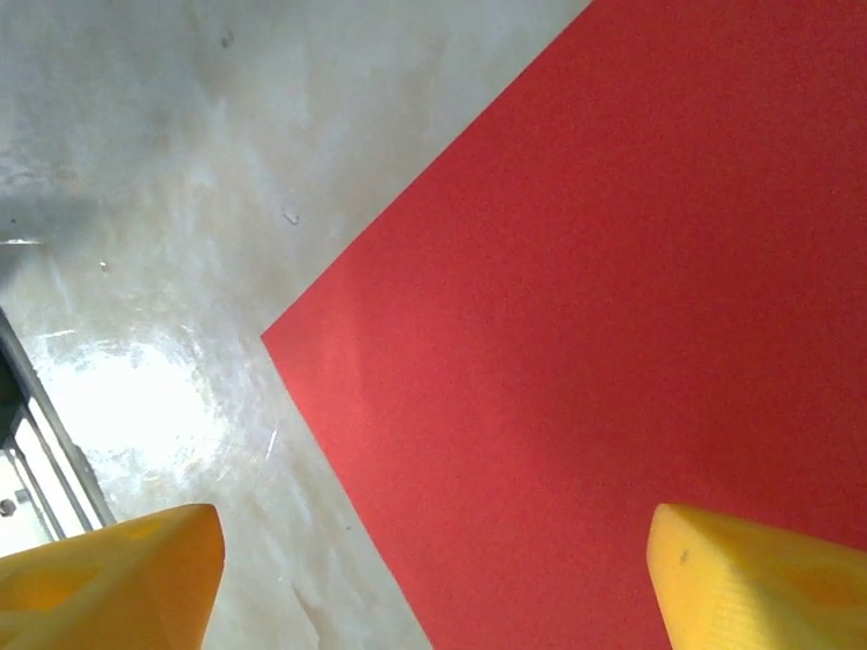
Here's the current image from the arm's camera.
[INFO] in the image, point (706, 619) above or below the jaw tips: below
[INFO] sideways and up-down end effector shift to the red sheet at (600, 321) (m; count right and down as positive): (0.035, -0.025)
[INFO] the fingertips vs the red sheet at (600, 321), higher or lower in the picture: lower
